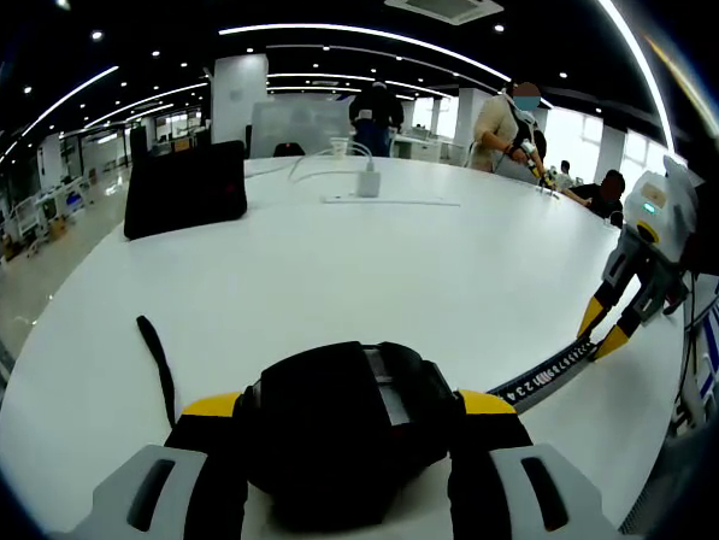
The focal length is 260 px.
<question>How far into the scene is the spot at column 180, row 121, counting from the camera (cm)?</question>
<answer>385.5 centimeters</answer>
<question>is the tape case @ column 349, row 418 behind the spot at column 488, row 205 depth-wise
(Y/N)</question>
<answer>N</answer>
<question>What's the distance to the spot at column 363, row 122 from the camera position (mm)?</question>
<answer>2408 millimeters</answer>
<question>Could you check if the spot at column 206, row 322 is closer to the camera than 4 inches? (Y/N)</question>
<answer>N</answer>
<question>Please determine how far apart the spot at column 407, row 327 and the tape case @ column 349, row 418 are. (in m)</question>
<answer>0.157 meters</answer>
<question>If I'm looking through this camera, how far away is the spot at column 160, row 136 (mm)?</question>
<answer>3854 millimeters</answer>
